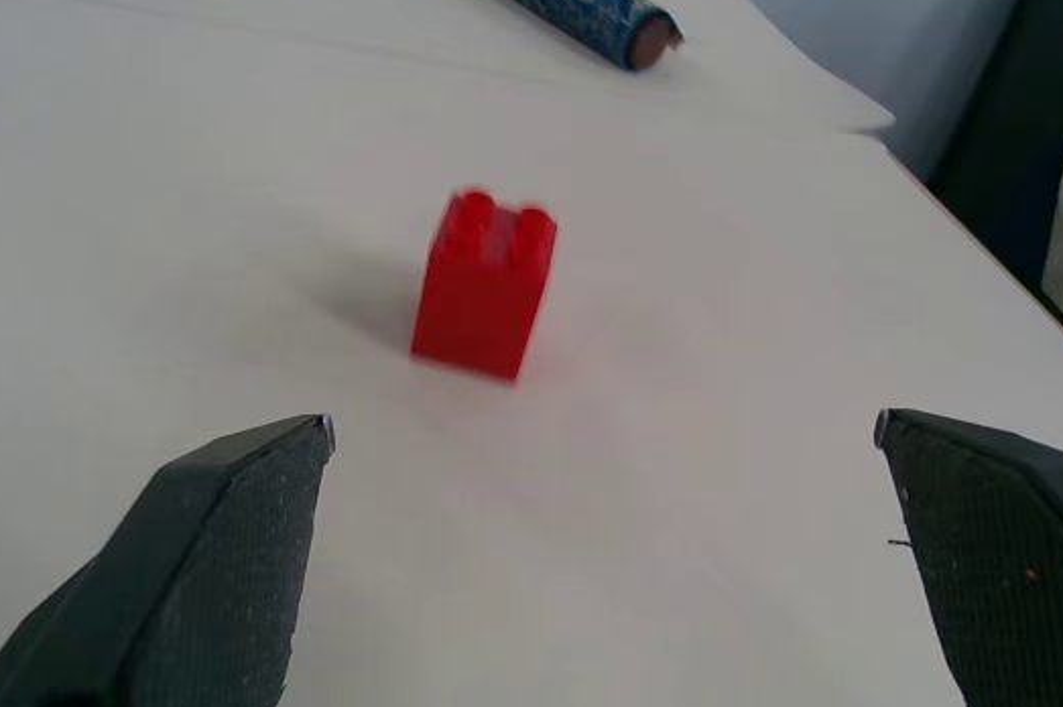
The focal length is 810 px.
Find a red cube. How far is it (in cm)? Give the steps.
Location: (482, 285)
Edge pixels: (461, 367), (506, 205)
Size in the image = sqrt((506 - 461)**2 + (367 - 205)**2) = 168 px
Physical size ~ 4.7 cm
Depth = focal length * physical size / size in the image = 810 * 4.7 / 168 = 22.7 cm
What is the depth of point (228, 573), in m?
0.072
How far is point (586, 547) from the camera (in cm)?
18.4
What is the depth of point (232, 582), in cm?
7.2
